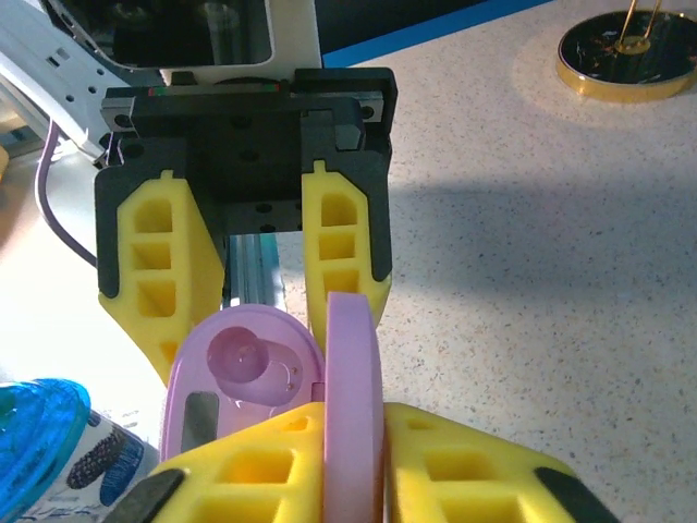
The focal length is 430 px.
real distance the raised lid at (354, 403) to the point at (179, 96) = 0.113 m
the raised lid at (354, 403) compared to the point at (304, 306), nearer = the raised lid at (354, 403)
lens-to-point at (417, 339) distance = 0.363 m
